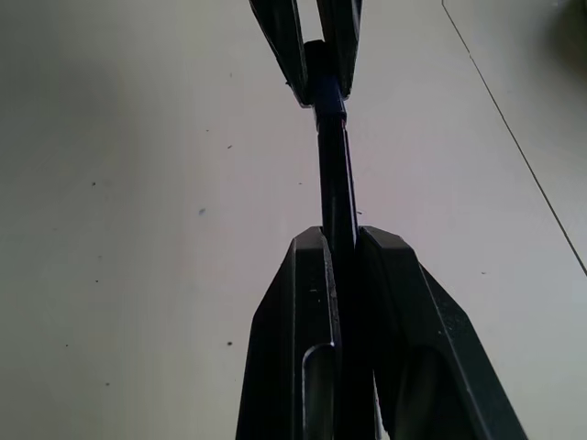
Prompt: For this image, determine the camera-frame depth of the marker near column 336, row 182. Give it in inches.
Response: 3.8 inches.

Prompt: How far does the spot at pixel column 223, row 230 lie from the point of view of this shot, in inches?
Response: 7.4 inches.

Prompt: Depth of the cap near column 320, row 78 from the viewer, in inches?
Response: 4.4 inches.

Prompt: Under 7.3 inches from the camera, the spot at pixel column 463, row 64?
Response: No.

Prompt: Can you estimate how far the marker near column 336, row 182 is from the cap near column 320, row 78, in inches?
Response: 1.4 inches.

